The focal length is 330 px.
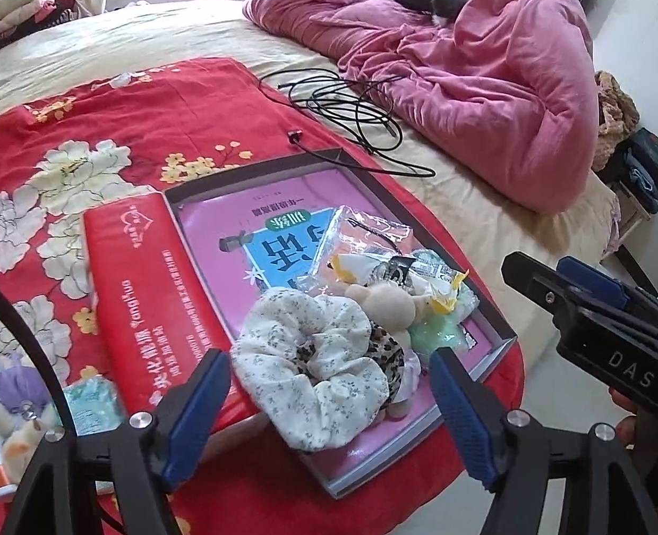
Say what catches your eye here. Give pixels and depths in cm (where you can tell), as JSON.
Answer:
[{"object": "floral scrunchie", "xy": [314, 363], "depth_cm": 17.9}, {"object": "red floral cloth", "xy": [43, 150]}, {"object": "shallow box", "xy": [335, 156], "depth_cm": 39.8}]

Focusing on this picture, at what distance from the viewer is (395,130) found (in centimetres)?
54.7

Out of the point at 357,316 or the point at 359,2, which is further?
the point at 359,2

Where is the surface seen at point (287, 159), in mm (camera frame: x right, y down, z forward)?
(-48, -123, 358)

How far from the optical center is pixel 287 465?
0.647ft

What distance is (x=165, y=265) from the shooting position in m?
0.183

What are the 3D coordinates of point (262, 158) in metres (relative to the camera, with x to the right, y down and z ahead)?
(-0.086, -0.141, 0.398)

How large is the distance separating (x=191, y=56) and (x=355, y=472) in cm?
83.5

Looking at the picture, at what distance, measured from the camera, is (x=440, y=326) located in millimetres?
250

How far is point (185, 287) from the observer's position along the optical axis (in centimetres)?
17.9

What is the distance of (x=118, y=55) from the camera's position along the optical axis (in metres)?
0.574

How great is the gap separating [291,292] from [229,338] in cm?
4.7

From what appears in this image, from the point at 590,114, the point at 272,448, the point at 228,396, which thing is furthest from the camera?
the point at 590,114

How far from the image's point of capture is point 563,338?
9.9 centimetres

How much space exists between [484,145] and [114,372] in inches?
21.24

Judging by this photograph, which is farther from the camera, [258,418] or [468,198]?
[468,198]

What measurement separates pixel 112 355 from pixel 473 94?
0.594 meters

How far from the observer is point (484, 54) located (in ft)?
1.535
